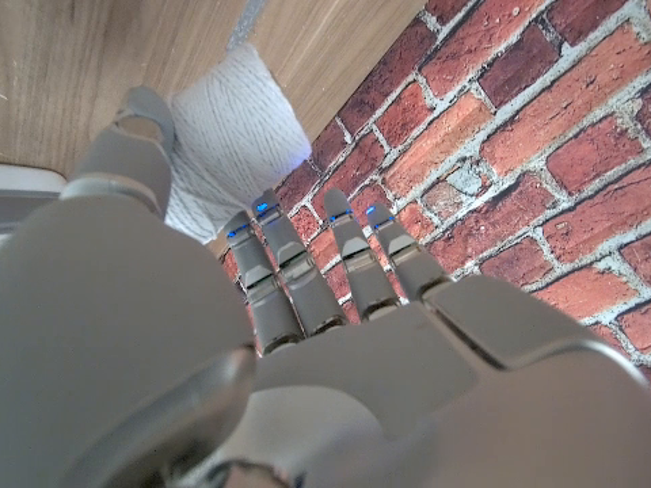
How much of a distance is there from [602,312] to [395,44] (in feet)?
1.534

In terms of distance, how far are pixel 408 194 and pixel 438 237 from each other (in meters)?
0.084

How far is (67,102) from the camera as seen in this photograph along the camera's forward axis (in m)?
0.258

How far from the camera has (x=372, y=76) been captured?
0.521m

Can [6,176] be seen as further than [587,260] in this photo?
No

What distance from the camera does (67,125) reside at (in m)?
0.273

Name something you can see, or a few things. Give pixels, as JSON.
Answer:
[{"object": "thread", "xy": [235, 136]}]

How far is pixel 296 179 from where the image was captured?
64.3 cm

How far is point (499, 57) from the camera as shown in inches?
16.95

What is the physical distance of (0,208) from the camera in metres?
0.230

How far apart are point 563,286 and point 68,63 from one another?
606 mm

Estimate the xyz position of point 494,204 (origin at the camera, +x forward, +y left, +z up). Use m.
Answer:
(0.468, -0.255, 0.055)

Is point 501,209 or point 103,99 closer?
point 103,99

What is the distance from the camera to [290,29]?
342 millimetres

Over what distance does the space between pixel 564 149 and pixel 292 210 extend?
18.37 inches

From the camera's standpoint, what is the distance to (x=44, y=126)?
0.261 metres

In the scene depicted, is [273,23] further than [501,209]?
No

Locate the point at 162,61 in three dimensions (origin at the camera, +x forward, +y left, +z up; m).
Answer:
(0.281, 0.152, 0.155)
